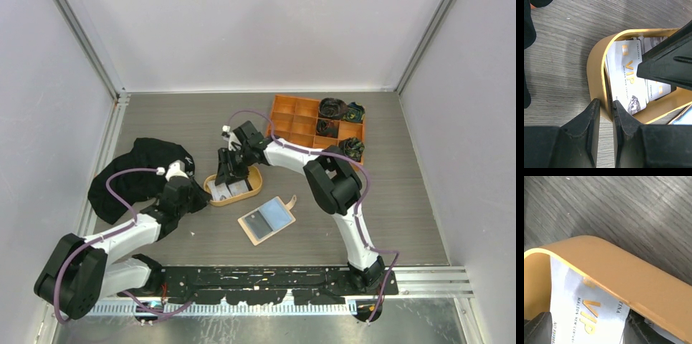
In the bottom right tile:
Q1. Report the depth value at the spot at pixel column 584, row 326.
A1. Estimated at 16.1 cm.

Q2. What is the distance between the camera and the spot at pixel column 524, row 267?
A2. I'd estimate 16.2 cm.

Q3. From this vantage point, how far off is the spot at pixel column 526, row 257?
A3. Estimated at 15.2 cm.

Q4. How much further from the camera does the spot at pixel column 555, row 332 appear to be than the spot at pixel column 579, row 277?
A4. Around 2.6 cm, I think.

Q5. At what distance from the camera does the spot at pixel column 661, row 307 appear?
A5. Depth: 10.7 cm.

